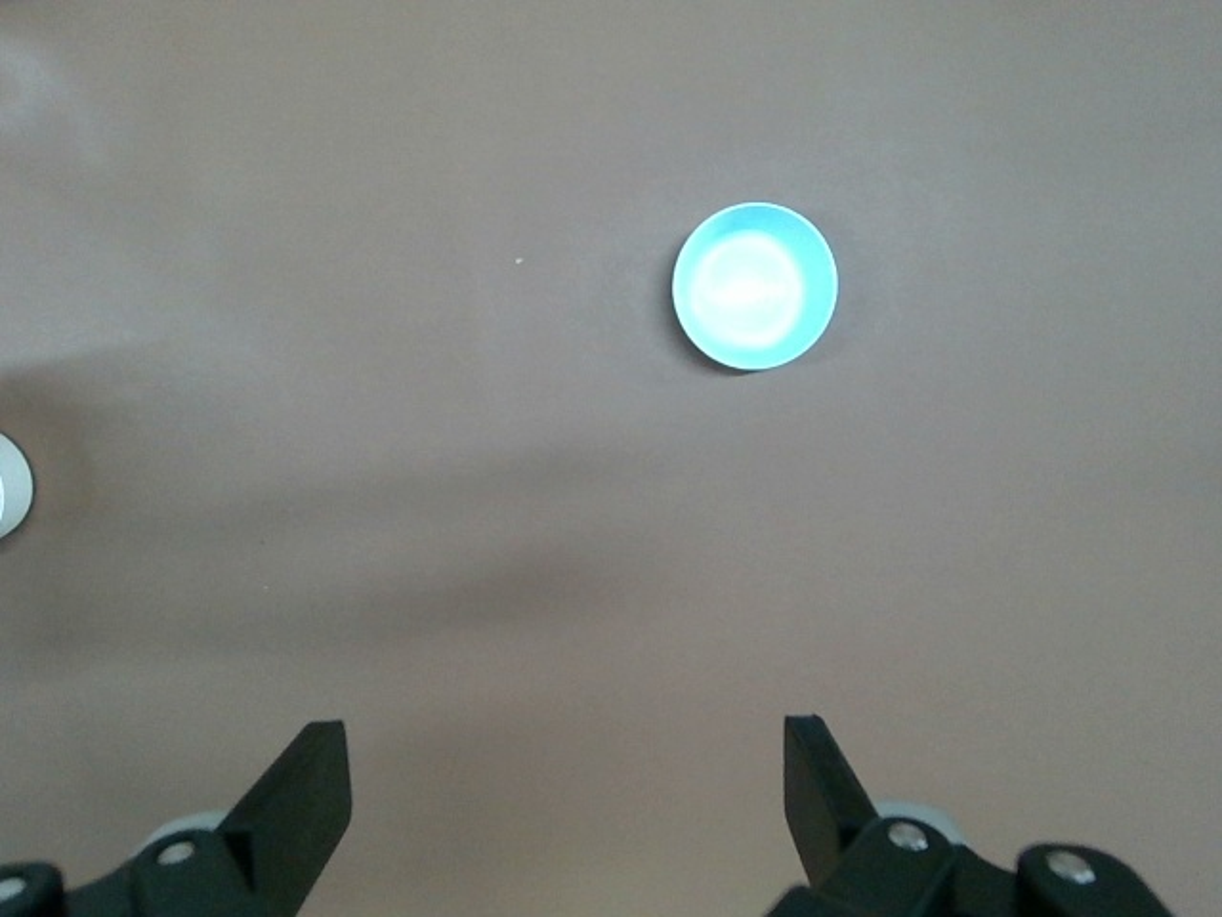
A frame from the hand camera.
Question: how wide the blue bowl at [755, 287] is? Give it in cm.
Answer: 12.3 cm

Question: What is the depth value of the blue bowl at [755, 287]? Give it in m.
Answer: 0.573 m

